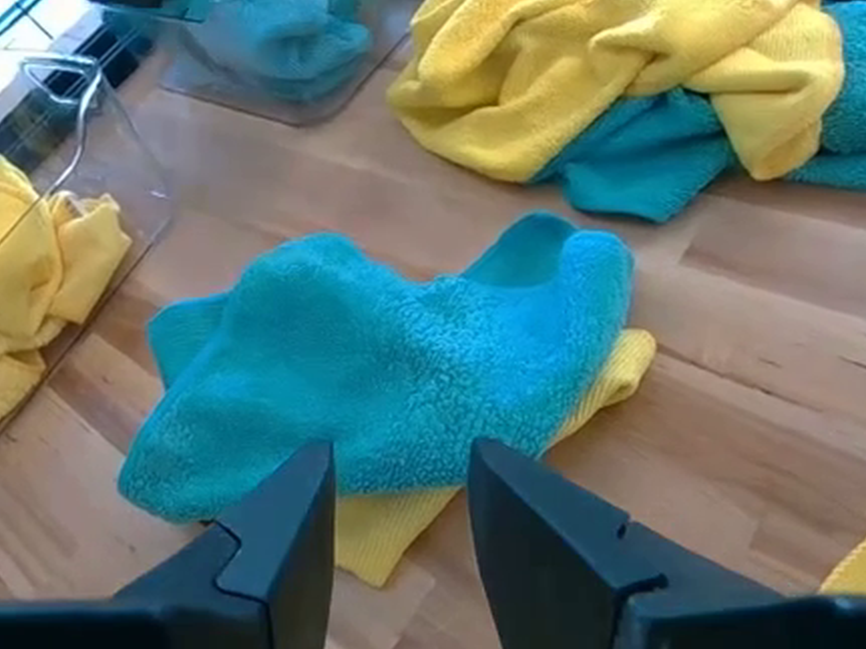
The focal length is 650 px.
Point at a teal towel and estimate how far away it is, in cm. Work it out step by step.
Pixel: (378, 394)
Edges: (166, 389), (622, 327)
Span in the image = √((622 − 166)² + (389 − 327)²) = 460 px
Actual span ≈ 20.2 cm
Distance from the camera = focal length × actual span / span in the image = 650 × 20.2 / 460 = 28.5 cm
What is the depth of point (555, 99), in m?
0.338
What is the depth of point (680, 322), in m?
0.284
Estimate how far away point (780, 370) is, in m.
0.258
